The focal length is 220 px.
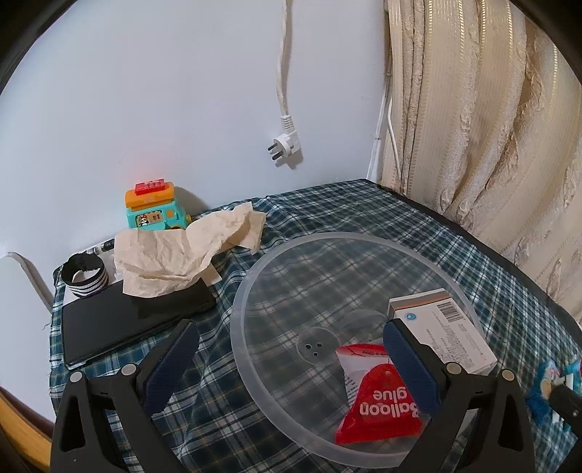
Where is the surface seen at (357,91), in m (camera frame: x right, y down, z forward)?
(0.141, -0.353, 0.376)

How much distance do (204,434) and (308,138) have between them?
1.444 feet

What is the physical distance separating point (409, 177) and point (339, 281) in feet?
1.203

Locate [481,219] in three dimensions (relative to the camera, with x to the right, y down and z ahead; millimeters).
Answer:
(407, -77, 352)

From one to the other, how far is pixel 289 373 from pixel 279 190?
329 mm

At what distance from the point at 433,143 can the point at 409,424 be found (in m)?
0.468

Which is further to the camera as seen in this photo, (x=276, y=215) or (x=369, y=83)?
(x=369, y=83)

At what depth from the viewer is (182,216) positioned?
25.5 centimetres

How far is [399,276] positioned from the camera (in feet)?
0.811

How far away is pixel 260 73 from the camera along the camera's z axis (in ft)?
0.818

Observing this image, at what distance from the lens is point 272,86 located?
0.274m

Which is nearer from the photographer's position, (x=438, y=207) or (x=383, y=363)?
(x=383, y=363)

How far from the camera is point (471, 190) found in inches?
13.21

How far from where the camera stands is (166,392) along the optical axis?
0.064 m

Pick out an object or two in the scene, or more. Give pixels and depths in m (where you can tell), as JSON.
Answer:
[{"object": "white box", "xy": [447, 331], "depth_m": 0.138}, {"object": "clear round tray", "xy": [255, 277]}, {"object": "red packet", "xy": [378, 400], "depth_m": 0.109}]

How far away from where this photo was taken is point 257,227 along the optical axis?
22.3 centimetres

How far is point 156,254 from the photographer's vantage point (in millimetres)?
198

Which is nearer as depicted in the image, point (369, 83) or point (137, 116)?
point (137, 116)
